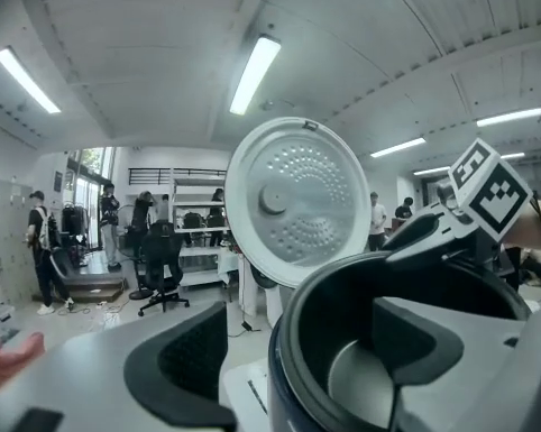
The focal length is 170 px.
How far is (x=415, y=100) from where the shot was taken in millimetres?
1690

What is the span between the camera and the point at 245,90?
1619 millimetres

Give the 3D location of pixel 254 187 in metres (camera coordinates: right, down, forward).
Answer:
(-0.021, -0.036, 0.215)

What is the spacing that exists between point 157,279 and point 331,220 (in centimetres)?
219.5

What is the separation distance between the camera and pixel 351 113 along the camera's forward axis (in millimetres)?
2391

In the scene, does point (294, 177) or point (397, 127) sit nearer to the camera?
point (294, 177)

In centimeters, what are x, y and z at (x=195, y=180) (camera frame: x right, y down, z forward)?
(-125.2, -59.6, 276.5)

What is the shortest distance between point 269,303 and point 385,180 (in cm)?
490.4

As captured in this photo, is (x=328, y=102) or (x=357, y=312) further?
(x=328, y=102)

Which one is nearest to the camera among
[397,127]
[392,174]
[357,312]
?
[357,312]

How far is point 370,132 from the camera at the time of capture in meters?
2.946

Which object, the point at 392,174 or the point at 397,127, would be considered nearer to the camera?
the point at 397,127

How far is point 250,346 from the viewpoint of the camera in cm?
132.3

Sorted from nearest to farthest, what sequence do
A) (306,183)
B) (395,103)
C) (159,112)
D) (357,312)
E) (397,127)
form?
(357,312), (306,183), (395,103), (159,112), (397,127)

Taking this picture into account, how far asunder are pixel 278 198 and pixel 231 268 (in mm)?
2175

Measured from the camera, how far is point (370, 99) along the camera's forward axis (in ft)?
6.389

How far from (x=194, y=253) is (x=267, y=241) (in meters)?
2.762

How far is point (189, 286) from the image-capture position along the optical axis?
2.704 meters

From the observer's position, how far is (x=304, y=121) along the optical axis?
0.246 m

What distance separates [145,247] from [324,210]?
2129 millimetres

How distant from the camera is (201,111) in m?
2.371

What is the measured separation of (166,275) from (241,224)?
7.136 feet

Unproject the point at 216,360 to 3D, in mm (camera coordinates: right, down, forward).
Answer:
(-29, 69, 66)
